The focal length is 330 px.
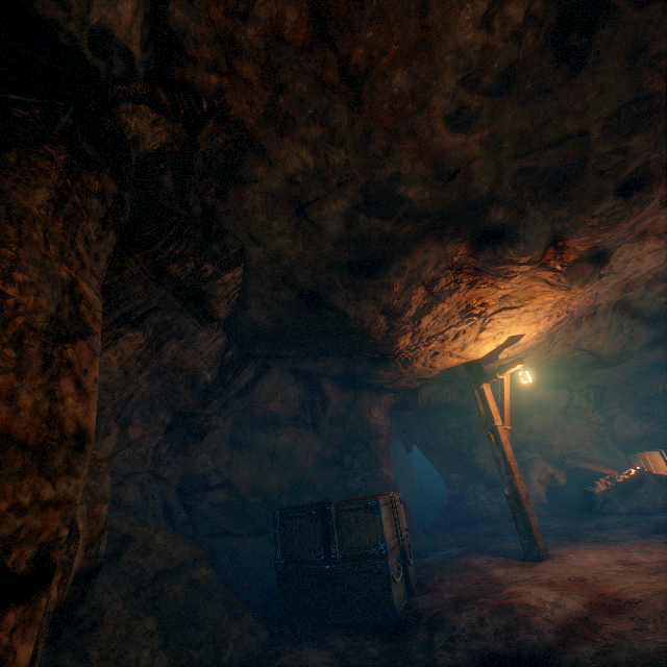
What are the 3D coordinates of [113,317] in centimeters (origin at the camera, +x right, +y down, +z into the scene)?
(-253, -19, 382)

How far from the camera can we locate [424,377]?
1044cm

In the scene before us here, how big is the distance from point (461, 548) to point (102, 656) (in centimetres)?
930

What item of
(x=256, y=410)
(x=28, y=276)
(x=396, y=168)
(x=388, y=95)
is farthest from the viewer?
(x=256, y=410)

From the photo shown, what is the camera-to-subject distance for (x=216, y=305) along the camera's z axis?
4.95 meters

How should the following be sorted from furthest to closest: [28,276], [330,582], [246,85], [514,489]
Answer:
[514,489]
[330,582]
[246,85]
[28,276]

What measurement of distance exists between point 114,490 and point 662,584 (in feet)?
27.6

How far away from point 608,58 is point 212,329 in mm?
5943

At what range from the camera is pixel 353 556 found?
5.58 metres

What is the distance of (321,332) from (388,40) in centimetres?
494

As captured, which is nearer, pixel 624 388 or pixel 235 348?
pixel 235 348

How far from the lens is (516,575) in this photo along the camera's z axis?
21.0 ft

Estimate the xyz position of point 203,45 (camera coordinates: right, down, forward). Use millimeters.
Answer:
(-1047, -2326, 2691)

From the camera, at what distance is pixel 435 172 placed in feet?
13.5

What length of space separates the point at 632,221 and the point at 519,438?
1329 centimetres

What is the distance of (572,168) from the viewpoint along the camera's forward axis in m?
4.05

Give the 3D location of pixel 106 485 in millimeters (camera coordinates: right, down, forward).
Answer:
(-2005, 1341, 2949)

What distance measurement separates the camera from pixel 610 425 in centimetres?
1620

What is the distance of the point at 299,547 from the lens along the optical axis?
593 cm

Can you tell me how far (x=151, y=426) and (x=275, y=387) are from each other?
362cm

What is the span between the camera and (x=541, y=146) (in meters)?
3.84

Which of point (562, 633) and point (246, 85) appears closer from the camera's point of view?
point (246, 85)

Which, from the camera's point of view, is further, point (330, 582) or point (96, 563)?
point (330, 582)
